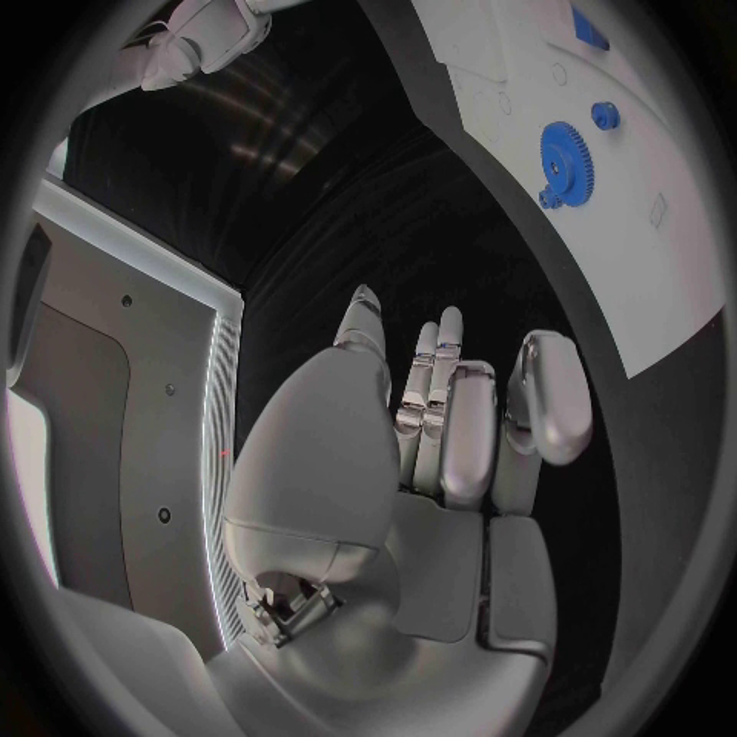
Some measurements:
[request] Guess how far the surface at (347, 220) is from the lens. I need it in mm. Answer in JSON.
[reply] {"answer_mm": 981}
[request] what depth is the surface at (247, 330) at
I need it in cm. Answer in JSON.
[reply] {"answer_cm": 147.8}
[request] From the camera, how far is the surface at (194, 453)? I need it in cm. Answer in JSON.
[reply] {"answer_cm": 107.7}
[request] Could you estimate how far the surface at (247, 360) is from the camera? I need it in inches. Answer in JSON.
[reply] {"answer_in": 54.7}
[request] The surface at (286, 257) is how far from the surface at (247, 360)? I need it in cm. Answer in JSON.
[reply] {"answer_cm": 65.4}
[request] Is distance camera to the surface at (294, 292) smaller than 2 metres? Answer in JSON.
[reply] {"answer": true}
